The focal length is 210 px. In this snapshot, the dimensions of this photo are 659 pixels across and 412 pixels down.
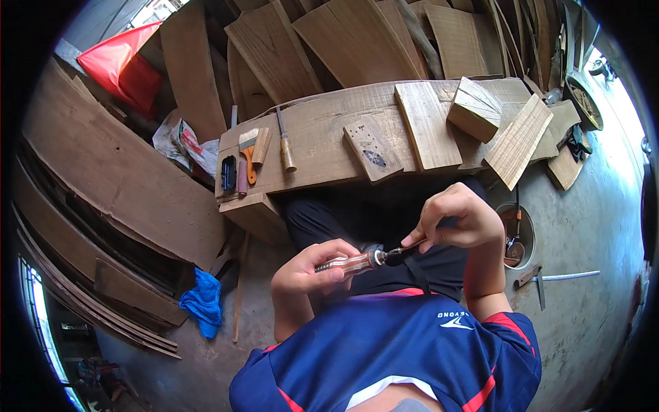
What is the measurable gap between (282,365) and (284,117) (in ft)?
2.114

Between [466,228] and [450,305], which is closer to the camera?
[466,228]

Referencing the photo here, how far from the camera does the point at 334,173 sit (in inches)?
21.85

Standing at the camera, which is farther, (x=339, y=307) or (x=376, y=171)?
(x=376, y=171)

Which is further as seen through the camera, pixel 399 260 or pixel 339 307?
pixel 399 260

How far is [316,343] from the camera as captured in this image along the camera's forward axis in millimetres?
235

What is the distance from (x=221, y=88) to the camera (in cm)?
70.1

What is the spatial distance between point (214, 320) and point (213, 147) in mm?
808

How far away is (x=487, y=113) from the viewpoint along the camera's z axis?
15.41 inches

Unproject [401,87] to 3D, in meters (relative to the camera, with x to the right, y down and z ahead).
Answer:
(0.199, -0.365, 0.515)

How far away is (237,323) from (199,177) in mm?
740

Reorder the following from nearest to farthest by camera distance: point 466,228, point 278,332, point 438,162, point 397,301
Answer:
point 466,228 → point 397,301 → point 278,332 → point 438,162

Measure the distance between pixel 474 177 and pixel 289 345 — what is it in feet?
2.278

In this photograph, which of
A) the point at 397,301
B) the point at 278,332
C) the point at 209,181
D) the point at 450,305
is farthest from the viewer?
the point at 209,181

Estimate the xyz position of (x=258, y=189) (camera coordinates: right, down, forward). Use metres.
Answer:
(-0.222, -0.068, 0.595)

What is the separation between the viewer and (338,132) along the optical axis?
1.865 ft

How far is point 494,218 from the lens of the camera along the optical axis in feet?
0.662

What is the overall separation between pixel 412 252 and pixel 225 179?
607 mm

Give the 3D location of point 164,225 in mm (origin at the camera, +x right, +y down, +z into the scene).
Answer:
(-720, 53, 682)

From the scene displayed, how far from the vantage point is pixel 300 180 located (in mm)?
575

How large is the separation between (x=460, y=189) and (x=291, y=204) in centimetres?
47.9

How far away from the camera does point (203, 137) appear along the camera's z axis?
76.2 centimetres

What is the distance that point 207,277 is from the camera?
804 millimetres
